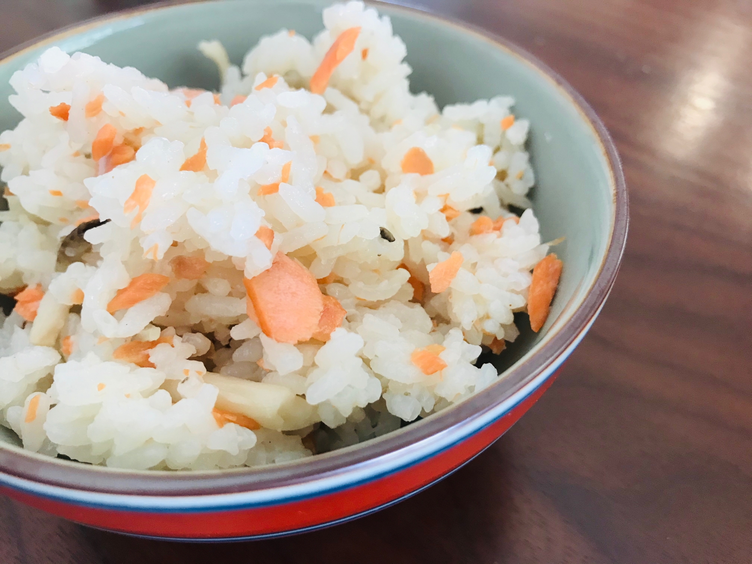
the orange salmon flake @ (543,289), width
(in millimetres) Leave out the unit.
5
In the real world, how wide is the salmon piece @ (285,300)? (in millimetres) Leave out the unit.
13
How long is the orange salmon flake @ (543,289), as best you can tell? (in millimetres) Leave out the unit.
16
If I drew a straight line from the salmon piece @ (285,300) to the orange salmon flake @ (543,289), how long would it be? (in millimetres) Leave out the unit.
51
